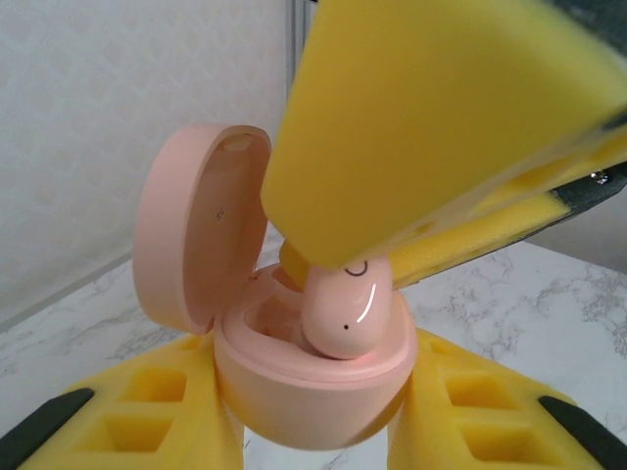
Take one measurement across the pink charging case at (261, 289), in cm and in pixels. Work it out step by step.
Actual span ≈ 5.8 cm
Opposite edges: (154, 162), (379, 429)
Apparent span = √((379 − 154)² + (429 − 162)²) = 349 px
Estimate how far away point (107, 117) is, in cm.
49.1
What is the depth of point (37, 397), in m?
0.375
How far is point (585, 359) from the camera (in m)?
0.431
